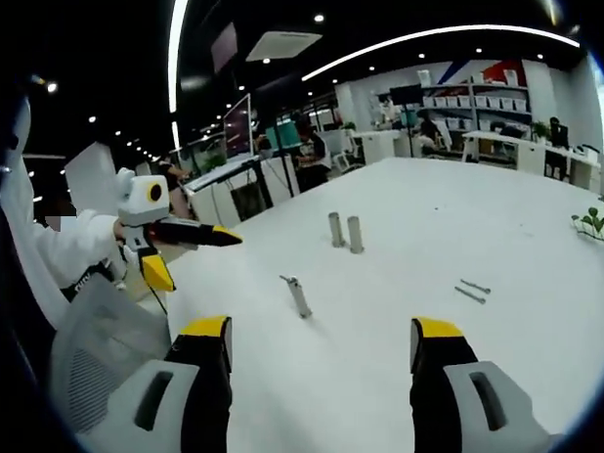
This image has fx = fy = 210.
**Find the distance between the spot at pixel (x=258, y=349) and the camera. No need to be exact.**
~0.22 m

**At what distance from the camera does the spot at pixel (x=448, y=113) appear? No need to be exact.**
~3.47 m

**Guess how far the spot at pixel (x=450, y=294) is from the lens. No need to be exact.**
~0.21 m

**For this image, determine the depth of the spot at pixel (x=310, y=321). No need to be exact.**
~0.25 m

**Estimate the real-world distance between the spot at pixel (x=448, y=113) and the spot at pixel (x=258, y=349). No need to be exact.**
~5.53 m

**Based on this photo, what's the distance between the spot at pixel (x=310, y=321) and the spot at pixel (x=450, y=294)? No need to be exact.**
~0.19 m

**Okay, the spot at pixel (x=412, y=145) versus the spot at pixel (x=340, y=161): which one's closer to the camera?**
the spot at pixel (x=340, y=161)

